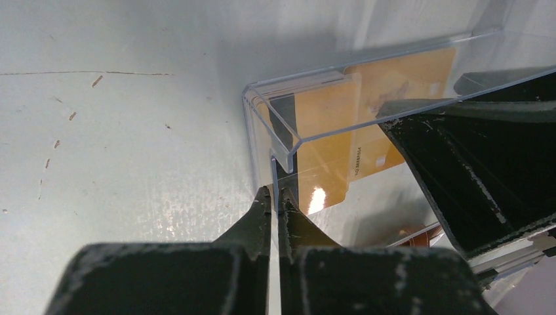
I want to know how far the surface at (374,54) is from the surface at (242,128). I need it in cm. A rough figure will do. 9 cm
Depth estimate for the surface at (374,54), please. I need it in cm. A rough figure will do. 16 cm
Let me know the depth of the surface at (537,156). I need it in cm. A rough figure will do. 10 cm
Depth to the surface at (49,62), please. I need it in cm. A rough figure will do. 11 cm
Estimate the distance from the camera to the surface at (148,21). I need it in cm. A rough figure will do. 11 cm
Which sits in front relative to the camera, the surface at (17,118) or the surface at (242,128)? The surface at (17,118)
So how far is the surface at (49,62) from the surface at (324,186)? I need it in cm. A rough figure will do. 15 cm
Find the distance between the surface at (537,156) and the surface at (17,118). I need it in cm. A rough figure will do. 20 cm
